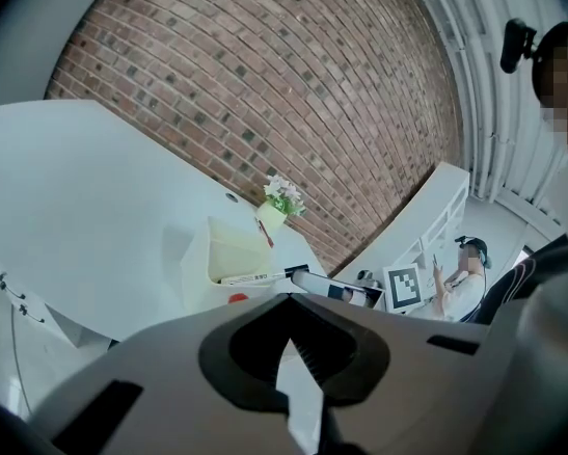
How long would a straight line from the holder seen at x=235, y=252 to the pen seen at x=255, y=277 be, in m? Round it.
0.05 m

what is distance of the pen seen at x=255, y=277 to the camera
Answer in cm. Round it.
23 cm

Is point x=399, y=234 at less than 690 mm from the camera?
no

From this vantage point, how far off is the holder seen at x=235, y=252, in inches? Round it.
9 in

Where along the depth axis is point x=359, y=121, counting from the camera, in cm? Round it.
63 cm

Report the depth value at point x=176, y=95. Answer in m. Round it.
0.39 m

